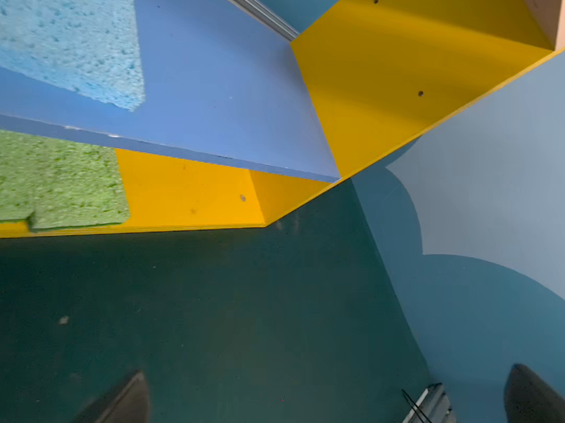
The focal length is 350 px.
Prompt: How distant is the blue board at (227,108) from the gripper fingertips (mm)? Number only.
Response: 246

